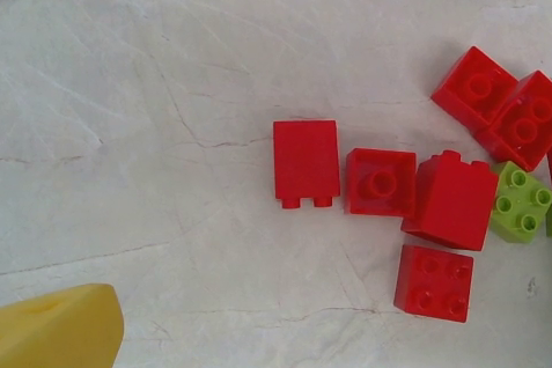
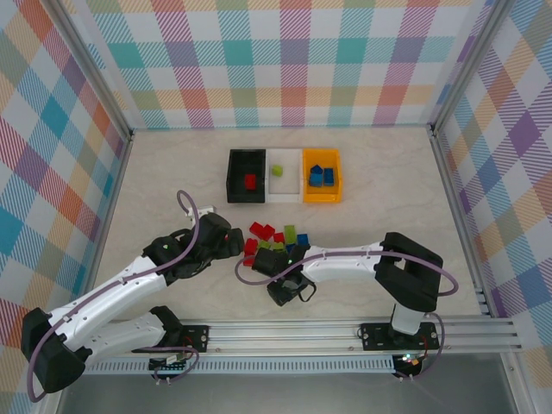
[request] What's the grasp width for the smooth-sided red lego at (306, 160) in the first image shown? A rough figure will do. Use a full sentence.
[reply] The width across the smooth-sided red lego at (306, 160) in the first image shown works out to 32 millimeters.
